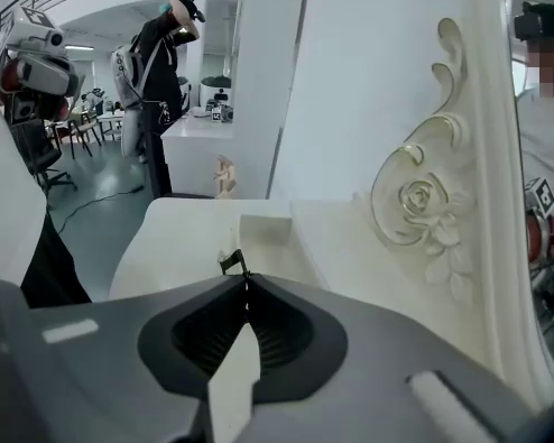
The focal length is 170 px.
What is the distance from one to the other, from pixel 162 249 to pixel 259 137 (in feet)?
2.582

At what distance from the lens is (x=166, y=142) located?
0.732 m

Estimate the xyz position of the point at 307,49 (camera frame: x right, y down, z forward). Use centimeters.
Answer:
(16.3, -70.6, 50.4)

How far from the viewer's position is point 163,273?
259 millimetres

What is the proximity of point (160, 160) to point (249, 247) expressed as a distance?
123.7 cm

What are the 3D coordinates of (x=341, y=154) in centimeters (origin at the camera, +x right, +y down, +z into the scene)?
(18.3, -18.0, 44.0)

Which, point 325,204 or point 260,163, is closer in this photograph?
point 325,204

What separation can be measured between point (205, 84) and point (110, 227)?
2001mm

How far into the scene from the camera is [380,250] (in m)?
0.263

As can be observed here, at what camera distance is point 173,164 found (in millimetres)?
827

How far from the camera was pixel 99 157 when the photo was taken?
5.660 ft

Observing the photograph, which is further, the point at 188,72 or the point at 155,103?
the point at 188,72

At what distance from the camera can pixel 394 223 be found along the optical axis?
245 millimetres

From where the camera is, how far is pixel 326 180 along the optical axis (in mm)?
519

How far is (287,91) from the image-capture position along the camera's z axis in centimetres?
71.3

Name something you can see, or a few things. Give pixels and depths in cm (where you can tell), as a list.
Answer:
- person [155, 81]: 69.7 cm
- curler [231, 262]
- drawer [267, 230]: 32.9 cm

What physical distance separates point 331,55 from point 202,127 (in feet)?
2.727

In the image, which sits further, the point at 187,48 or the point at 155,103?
the point at 187,48
